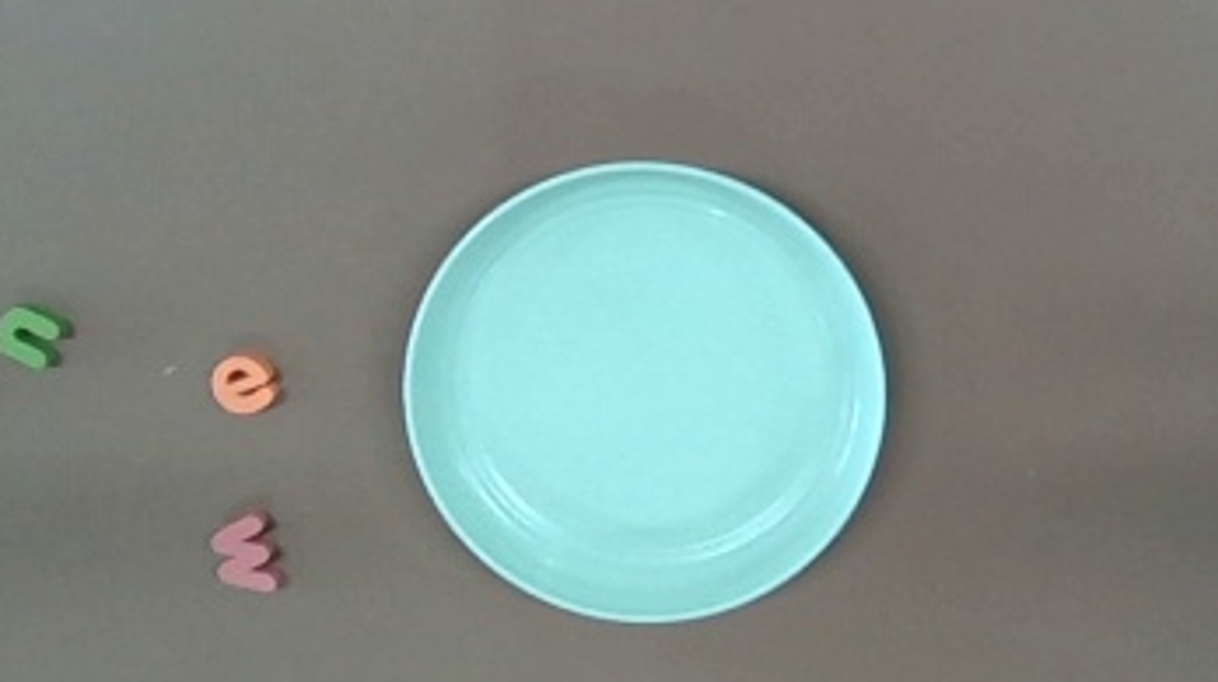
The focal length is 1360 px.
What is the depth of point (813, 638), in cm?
60.7
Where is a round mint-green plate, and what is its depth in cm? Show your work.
Position in the image: (645, 358)
Endpoints: (404, 393), (883, 393)
Size in pixels = 883 - 404 = 479 px
True size: about 19.8 cm
Distance from the camera = focal length * true size / size in pixels = 1360 * 19.8 / 479 = 56.2 cm
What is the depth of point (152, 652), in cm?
61.1
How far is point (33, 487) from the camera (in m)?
0.595
